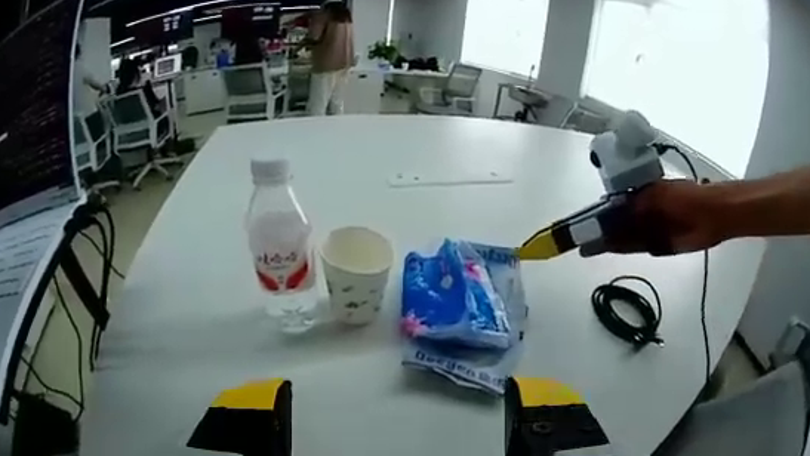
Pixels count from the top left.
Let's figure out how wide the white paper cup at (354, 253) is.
I'd say 0.056 m.

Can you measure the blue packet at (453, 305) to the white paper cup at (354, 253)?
That's roughly 0.108 m.

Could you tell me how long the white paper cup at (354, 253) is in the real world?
It measures roughly 0.094 m.

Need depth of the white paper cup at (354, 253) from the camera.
It's about 0.295 m away.

